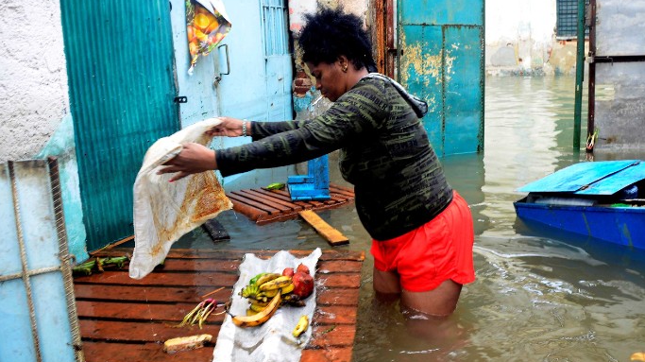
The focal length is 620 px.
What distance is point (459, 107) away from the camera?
8974mm

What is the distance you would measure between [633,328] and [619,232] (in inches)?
57.1

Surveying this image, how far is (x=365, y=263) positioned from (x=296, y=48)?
5055 mm

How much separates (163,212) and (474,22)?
6.93m

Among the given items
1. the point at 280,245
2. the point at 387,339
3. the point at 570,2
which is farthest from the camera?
the point at 570,2

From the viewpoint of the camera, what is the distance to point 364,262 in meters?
4.57

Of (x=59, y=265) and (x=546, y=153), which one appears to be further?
(x=546, y=153)

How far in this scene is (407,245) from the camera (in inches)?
124

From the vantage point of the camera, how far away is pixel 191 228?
11.4 ft

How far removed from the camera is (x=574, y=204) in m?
5.13

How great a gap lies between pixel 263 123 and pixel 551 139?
7.50 metres

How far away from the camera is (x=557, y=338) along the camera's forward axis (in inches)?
135

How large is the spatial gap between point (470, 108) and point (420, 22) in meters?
1.49

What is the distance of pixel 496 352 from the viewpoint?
3315 millimetres

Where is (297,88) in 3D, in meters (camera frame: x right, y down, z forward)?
(-0.38, -1.37, 9.20)

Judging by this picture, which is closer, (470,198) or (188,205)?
(188,205)

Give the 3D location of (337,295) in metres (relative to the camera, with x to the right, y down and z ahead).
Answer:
(0.09, 0.68, 3.64)

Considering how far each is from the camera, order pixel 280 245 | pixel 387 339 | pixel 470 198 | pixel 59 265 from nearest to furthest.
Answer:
pixel 59 265
pixel 387 339
pixel 280 245
pixel 470 198

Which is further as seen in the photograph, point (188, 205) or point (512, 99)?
point (512, 99)

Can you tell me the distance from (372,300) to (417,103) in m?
1.29

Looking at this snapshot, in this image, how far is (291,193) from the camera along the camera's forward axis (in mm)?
6583

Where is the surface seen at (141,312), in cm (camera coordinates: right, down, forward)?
(-106, 77, 362)

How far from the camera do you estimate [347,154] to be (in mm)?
3105
